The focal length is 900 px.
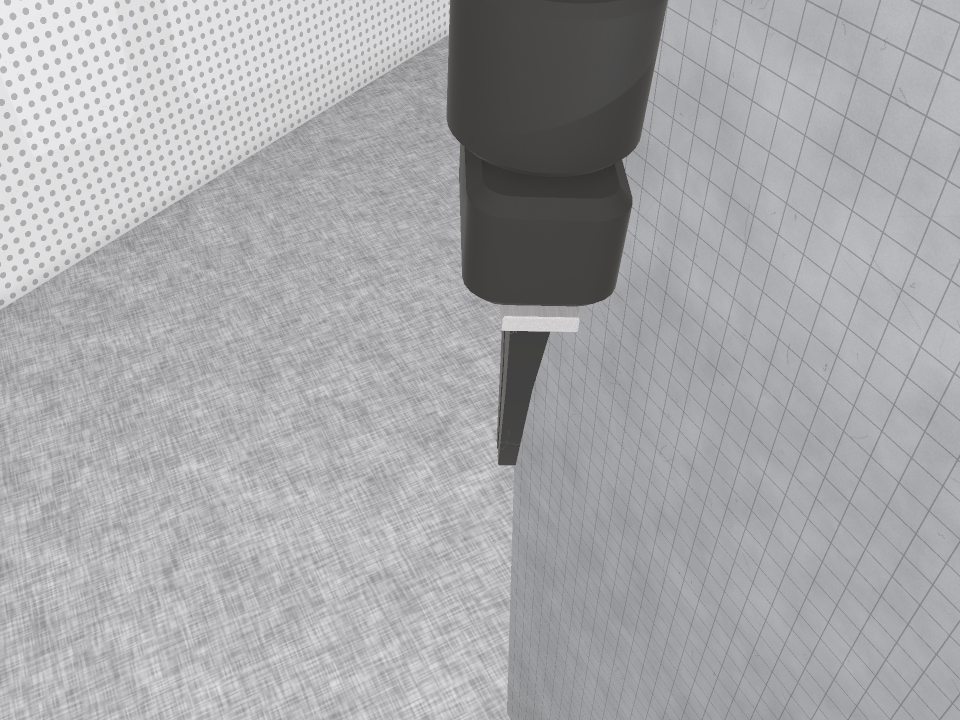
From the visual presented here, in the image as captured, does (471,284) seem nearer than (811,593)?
Yes

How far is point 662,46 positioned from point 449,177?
6.555 feet

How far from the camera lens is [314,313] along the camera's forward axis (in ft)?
6.787

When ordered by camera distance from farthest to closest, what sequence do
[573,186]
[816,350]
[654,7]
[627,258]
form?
[627,258]
[816,350]
[573,186]
[654,7]

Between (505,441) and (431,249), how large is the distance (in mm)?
1904

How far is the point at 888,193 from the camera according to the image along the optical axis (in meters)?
0.398

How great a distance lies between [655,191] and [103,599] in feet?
4.388

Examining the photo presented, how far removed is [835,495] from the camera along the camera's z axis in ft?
1.639

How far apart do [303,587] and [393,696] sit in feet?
0.846

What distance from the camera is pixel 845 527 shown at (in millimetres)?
501

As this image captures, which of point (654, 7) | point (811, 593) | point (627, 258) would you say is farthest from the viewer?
point (627, 258)

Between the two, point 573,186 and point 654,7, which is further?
point 573,186

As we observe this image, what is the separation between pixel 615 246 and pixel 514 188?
34mm

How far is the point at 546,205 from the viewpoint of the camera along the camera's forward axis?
251 millimetres

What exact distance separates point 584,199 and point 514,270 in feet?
0.095

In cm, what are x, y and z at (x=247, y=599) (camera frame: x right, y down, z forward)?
(-39.6, 40.8, 153.9)

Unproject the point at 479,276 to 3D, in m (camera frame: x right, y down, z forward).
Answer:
(0.000, -0.025, 0.267)

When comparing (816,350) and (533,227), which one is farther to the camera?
(816,350)

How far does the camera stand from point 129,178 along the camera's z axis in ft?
7.351

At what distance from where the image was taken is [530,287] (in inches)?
10.52

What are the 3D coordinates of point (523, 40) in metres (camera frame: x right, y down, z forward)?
(0.011, -0.081, 0.229)

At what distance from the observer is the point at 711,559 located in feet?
2.133

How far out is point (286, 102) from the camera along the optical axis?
2.590m
